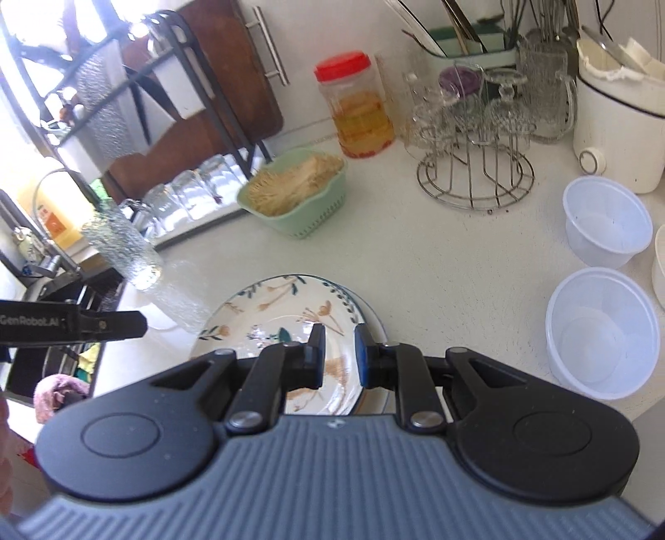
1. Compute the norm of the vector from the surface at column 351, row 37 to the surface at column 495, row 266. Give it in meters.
Approx. 0.434 m.
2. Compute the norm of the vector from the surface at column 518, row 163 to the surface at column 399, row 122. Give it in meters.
Approx. 0.213 m.
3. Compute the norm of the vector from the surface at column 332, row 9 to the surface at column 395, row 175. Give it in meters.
Approx. 0.309 m.
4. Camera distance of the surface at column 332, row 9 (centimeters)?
Approx. 39.2 cm.
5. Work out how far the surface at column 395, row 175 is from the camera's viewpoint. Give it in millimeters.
Approx. 442 mm.
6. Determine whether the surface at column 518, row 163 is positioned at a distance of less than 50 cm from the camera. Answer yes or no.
Yes.
